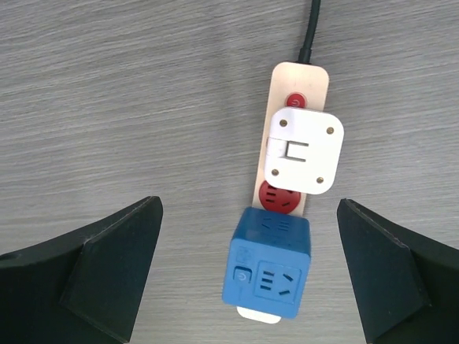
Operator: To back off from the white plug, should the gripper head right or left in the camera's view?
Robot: Left
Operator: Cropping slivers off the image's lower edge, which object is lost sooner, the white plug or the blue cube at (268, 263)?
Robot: The blue cube
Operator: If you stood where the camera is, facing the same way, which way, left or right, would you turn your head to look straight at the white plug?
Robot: Right
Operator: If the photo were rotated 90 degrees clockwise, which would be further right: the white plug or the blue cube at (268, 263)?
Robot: The white plug
